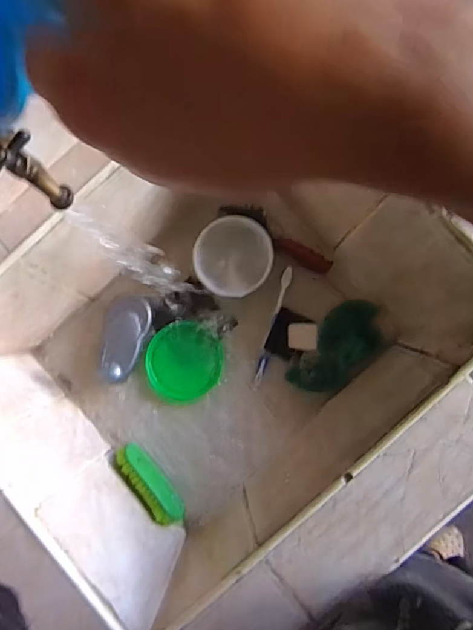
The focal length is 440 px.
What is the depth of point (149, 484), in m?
0.62
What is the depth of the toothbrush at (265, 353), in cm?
66.0
